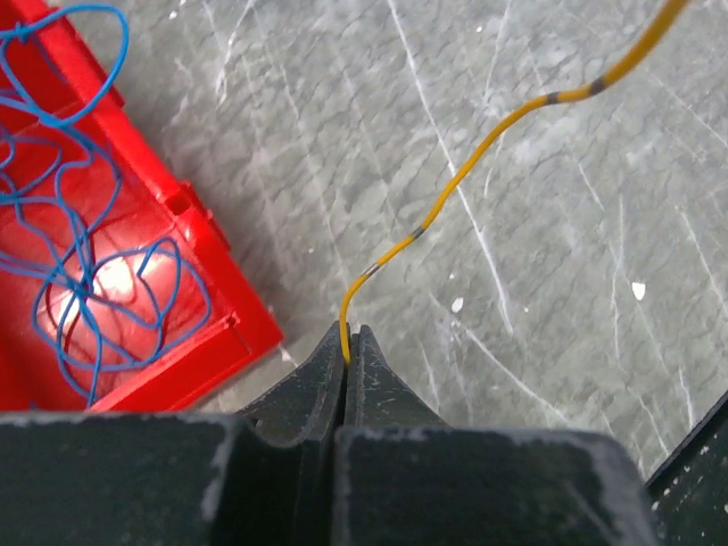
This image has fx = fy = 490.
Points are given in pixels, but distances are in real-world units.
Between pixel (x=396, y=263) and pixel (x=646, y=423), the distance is 15.9 cm.
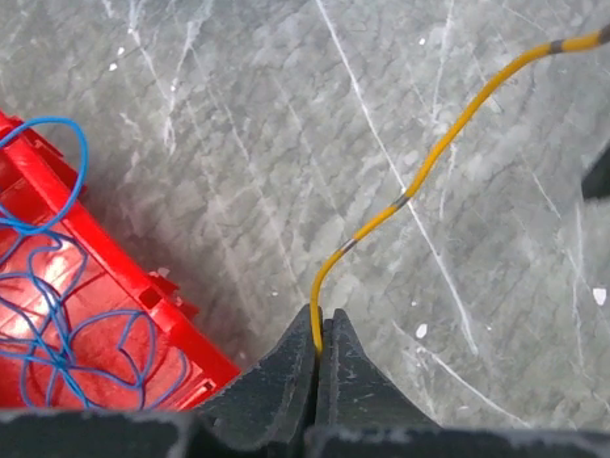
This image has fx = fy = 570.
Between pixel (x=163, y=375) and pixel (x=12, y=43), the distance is 20.5 cm.
